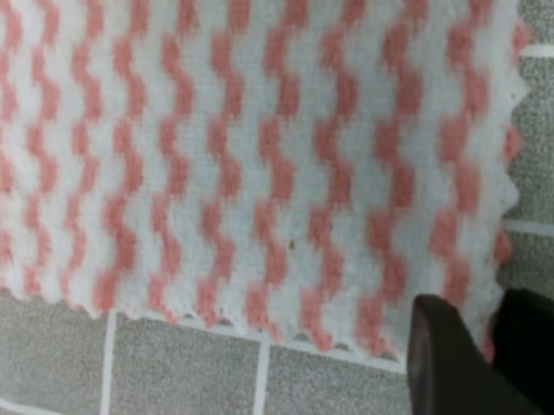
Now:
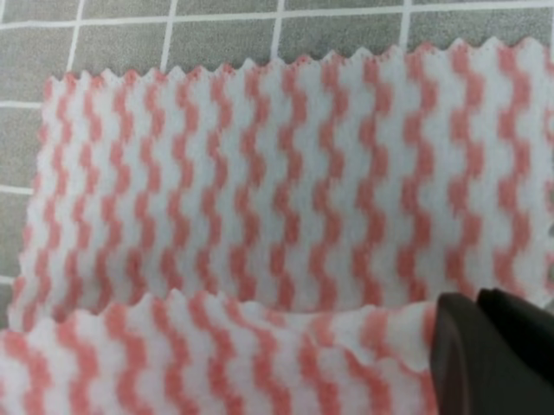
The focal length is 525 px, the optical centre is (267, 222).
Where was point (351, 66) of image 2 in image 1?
out of view
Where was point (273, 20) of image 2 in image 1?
out of view
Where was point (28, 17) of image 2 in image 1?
out of view
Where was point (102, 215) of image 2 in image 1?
out of view
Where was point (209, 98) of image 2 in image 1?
out of view
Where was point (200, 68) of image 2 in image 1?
out of view
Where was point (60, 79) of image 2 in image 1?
out of view
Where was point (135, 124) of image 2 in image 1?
out of view
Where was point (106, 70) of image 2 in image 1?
out of view
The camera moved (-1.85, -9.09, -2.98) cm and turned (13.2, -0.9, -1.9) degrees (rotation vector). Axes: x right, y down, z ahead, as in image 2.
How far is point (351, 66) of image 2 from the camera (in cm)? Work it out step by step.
Same point in image 1: out of view, so can't triangulate
Depth by eye ≈ 18.9 cm
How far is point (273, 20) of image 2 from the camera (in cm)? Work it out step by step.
Same point in image 1: out of view, so can't triangulate
Depth by eye ≈ 20.3 cm
